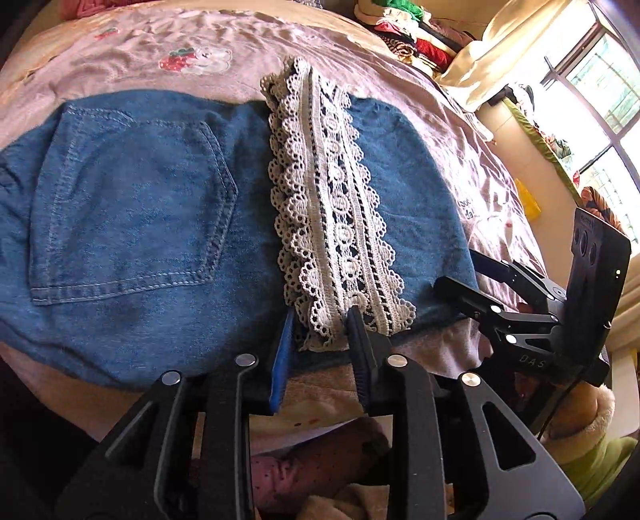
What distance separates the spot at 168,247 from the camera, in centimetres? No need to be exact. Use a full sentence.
Looking through the camera, the spot at 168,247 is about 10 cm away.

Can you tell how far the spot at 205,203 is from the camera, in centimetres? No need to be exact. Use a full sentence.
Measured from the camera, the spot at 205,203 is 12 cm away.

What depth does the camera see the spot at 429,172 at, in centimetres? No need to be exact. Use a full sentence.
The camera sees the spot at 429,172 at a depth of 20 cm.

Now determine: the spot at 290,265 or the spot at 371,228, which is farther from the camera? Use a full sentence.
Checking the spot at 290,265 against the spot at 371,228, the farther from the camera turns out to be the spot at 371,228.

